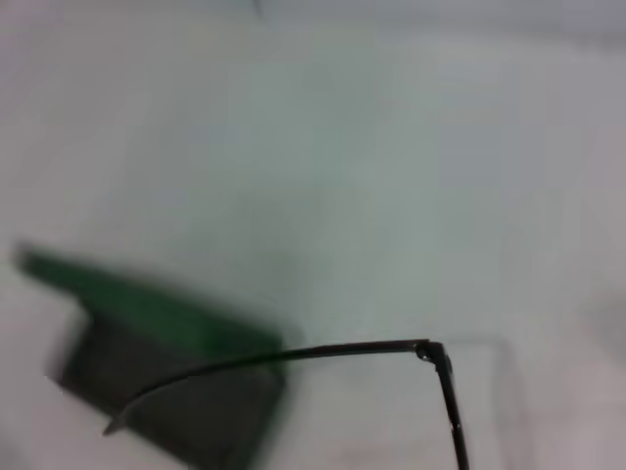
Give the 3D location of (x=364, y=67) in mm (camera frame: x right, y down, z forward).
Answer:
(33, -125, 439)

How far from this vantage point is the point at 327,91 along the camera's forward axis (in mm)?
444

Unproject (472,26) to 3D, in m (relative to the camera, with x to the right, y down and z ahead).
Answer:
(0.104, -0.142, 0.404)

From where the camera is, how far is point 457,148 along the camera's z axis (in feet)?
1.220

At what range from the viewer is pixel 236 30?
52.2 cm

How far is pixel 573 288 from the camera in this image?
0.992 ft

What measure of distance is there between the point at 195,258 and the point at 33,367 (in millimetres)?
149

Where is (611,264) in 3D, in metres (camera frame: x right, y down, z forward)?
(0.147, 0.014, 0.300)

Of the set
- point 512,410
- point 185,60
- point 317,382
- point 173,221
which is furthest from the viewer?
point 185,60

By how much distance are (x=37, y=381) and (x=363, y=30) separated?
35.5 cm

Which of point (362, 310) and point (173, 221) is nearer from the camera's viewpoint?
point (362, 310)

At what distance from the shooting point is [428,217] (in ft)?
1.173

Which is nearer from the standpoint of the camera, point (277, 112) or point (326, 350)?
point (326, 350)

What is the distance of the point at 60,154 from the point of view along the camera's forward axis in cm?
54.9

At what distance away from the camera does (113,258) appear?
46.0 centimetres

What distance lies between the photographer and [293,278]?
38.2cm

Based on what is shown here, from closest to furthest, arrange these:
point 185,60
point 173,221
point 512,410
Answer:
1. point 512,410
2. point 173,221
3. point 185,60

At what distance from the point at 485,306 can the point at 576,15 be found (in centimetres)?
19.0

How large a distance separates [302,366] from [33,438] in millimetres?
207

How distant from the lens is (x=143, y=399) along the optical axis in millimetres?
375

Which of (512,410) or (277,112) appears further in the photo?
(277,112)

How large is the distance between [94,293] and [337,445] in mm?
152

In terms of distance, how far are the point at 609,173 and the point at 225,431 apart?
0.256 metres
